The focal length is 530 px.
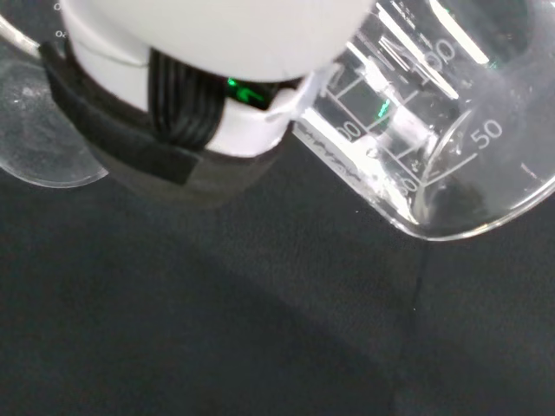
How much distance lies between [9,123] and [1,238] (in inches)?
1.91

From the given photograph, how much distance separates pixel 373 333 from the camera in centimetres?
27.9

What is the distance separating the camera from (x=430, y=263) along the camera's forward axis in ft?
1.03

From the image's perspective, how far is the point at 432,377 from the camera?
28.9 cm

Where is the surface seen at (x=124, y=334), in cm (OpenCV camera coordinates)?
(-6.4, 5.2, 21.8)

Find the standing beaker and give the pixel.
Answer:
(39, 129)

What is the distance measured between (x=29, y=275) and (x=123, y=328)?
0.139ft

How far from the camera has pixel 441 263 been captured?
319 millimetres

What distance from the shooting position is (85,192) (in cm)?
22.8

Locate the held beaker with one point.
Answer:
(434, 129)

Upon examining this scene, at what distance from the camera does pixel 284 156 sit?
0.29 m

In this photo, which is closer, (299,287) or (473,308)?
(299,287)

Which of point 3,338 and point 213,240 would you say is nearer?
point 3,338

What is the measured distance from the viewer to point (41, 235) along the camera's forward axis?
0.704 ft

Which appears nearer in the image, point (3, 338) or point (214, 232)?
point (3, 338)

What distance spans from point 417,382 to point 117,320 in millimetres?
160

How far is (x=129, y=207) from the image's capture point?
23.6 centimetres

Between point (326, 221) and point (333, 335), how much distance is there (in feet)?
0.20

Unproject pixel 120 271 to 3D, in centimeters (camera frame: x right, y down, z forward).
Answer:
(-6.8, 2.7, 22.5)
